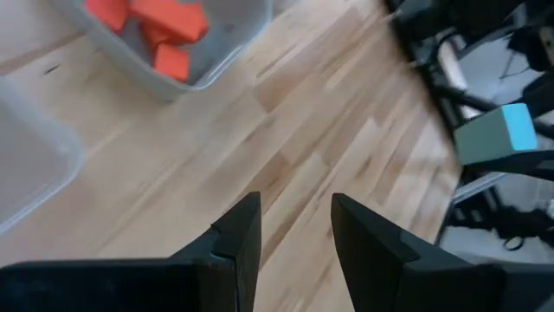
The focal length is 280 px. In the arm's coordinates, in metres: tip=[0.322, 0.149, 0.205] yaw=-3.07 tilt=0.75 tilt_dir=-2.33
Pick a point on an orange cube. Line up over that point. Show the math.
Orange cube: at (171, 57)
Going straight down, the gripper lands at: (170, 199)
Gap right in the image: about -0.013 m
Gap up in the image: about 0.136 m
Image right, in the arm's axes = (cos(yaw), sin(yaw)) = (cos(-3.07), sin(-3.07)) = (-0.997, -0.072)
Image up, in the arm's axes = (-sin(yaw), cos(yaw)) = (0.072, -0.997)
Move = gap right * image right + gap up * image up = -0.013 * (-0.997, -0.072) + 0.136 * (0.072, -0.997) = (0.023, -0.135) m
New position = tip + move = (0.322, 0.149) + (0.023, -0.135) = (0.345, 0.014) m
Distance to move = sqrt(0.023^2 + (-0.135)^2) = 0.137 m
Already lined up (within 0.02 m)? 0.137 >= 0.02, so no
